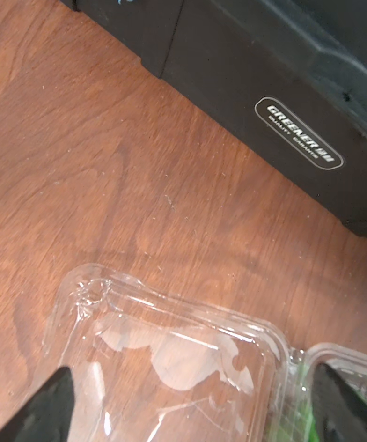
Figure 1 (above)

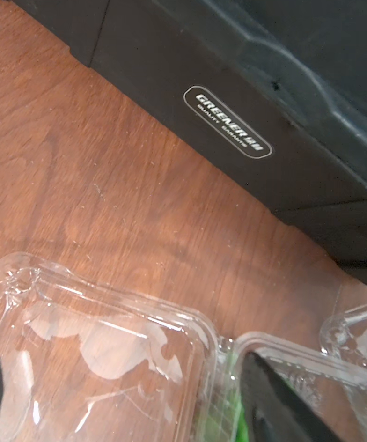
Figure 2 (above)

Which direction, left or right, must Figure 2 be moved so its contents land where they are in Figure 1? Right
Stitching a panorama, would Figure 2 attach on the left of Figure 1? No
